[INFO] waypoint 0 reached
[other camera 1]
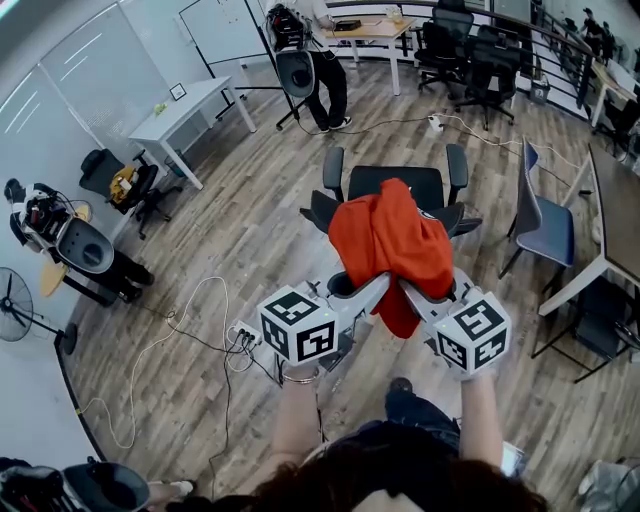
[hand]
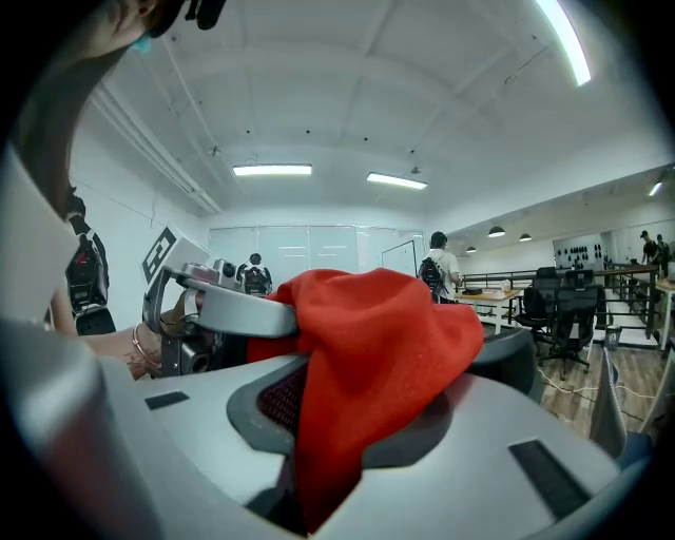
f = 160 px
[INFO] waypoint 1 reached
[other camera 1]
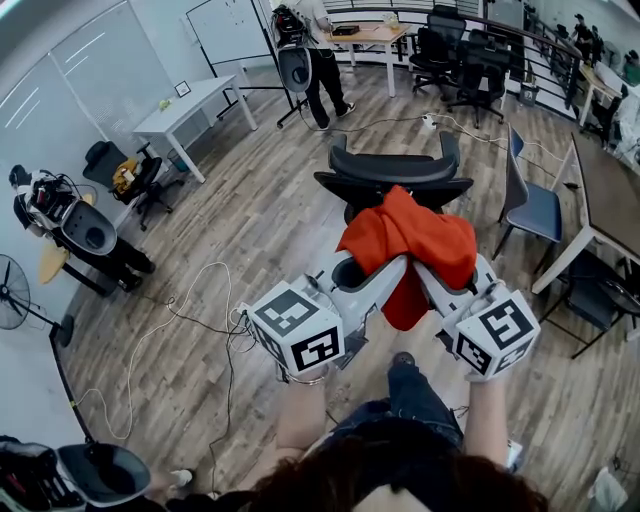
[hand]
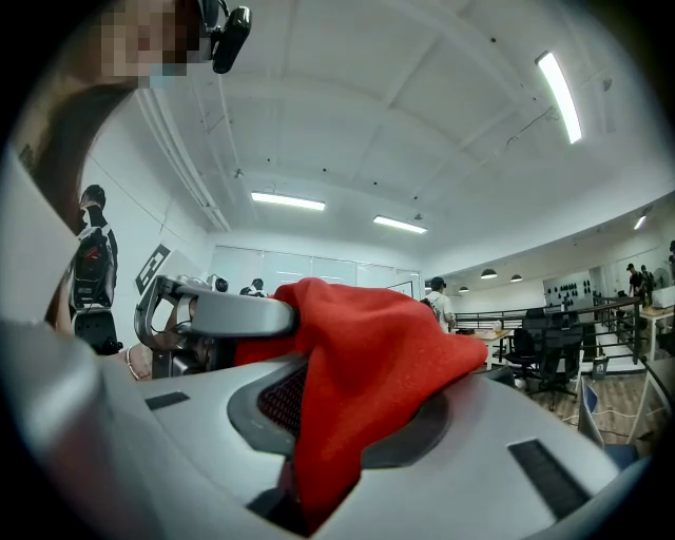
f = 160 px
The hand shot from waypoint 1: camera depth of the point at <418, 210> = 12 ft
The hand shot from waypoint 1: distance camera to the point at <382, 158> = 9 ft
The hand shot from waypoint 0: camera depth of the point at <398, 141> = 9 ft
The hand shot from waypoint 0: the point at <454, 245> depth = 23 ft
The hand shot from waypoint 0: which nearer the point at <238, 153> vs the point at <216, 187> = the point at <238, 153>
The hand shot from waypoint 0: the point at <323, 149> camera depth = 9 ft
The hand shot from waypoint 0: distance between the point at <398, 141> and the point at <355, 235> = 8 ft
